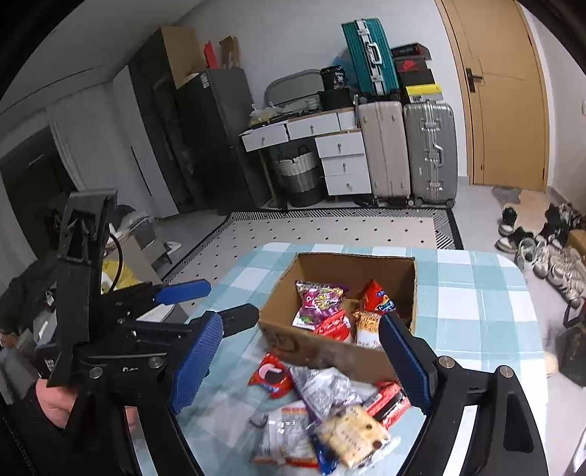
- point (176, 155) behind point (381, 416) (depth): 2.3 m
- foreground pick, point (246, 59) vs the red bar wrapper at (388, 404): the red bar wrapper at (388, 404)
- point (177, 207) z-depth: 3.1 m
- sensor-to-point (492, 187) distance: 1.7 m
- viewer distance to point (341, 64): 1.6 m
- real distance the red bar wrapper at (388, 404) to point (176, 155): 3.0 m
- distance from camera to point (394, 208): 1.8 m
